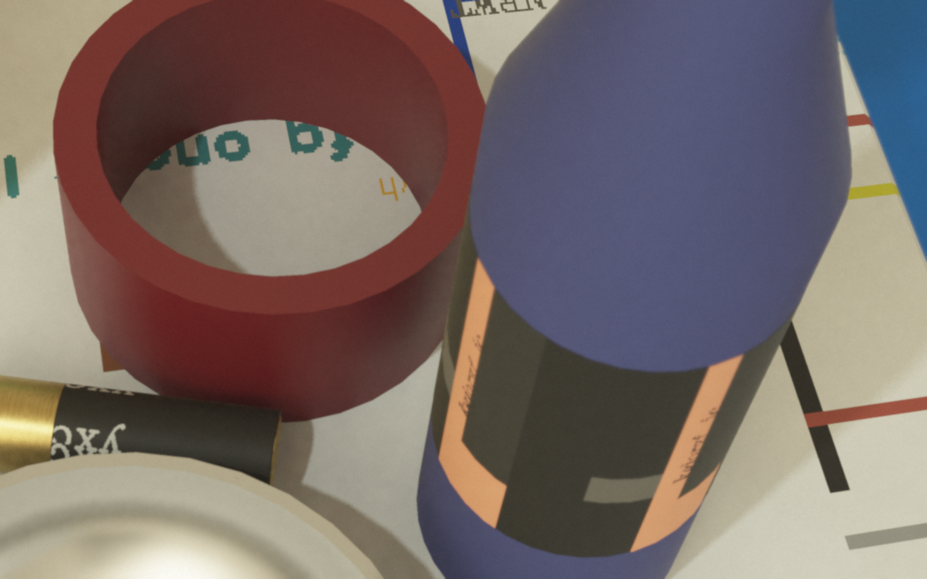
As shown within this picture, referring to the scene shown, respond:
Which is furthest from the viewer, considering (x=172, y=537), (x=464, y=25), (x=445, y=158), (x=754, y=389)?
(x=464, y=25)

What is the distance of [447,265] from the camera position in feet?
1.325

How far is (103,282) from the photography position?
0.399 meters

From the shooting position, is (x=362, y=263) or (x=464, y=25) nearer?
(x=362, y=263)

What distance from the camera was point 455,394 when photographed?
351 mm

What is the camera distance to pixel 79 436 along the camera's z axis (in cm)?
39.4

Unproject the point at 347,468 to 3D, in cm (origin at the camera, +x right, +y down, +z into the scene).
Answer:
(-2.6, 4.0, 41.8)

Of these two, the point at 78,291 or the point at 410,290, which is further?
the point at 78,291

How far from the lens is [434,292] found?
1.335 feet

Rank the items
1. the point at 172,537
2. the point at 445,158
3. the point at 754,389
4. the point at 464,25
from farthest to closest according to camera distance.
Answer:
the point at 464,25 → the point at 445,158 → the point at 172,537 → the point at 754,389

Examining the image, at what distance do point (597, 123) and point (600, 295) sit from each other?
0.030 metres

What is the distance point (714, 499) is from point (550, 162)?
0.531ft

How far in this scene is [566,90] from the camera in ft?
0.908

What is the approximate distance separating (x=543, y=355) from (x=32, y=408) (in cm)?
13.4

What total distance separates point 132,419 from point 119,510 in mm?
21

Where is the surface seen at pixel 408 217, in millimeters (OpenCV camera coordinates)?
(-13, -18, 455)

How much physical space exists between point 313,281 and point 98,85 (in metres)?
0.068

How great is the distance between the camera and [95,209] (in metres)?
0.391

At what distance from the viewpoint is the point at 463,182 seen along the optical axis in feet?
1.324

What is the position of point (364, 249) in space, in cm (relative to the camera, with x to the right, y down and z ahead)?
(-2.4, -1.0, 44.9)

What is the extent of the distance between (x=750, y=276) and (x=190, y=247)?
192mm

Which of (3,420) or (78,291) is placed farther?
(78,291)

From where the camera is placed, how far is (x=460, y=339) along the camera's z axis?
0.339m
